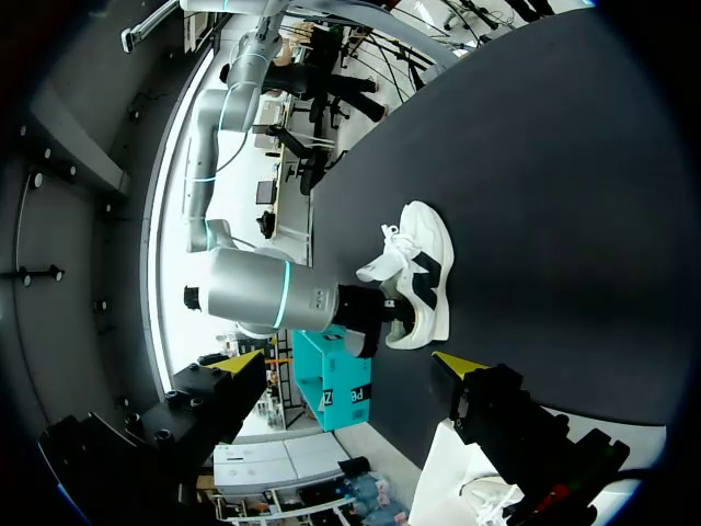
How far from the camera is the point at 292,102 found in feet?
9.283

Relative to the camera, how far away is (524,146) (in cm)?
24.9

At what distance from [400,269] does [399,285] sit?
0.029 m

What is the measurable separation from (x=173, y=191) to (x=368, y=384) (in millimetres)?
3665

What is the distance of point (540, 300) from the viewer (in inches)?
9.69

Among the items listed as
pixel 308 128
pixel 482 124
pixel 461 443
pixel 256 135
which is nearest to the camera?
pixel 461 443

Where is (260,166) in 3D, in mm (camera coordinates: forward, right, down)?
(3162, -1368, -1596)

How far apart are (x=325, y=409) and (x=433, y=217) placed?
0.588m

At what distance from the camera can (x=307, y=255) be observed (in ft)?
11.510

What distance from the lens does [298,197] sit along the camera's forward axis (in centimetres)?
341.9

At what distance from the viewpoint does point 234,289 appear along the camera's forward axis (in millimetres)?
260

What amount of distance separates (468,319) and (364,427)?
2475 millimetres

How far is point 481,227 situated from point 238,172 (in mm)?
3556

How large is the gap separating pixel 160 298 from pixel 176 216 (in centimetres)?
123.8

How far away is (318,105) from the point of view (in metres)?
2.506

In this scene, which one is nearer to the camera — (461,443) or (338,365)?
(461,443)

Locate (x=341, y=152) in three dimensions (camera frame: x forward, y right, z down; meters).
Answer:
(2.681, -0.089, -1.471)

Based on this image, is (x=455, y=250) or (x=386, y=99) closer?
(x=455, y=250)

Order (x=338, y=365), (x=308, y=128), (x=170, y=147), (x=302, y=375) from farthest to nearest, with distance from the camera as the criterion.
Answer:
(x=308, y=128) → (x=170, y=147) → (x=302, y=375) → (x=338, y=365)

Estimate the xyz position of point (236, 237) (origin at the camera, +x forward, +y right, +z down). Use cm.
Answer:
(304.4, -161.7, -45.4)

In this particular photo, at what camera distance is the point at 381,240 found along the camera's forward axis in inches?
24.79

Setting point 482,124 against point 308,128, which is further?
point 308,128

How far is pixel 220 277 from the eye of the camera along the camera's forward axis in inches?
9.98
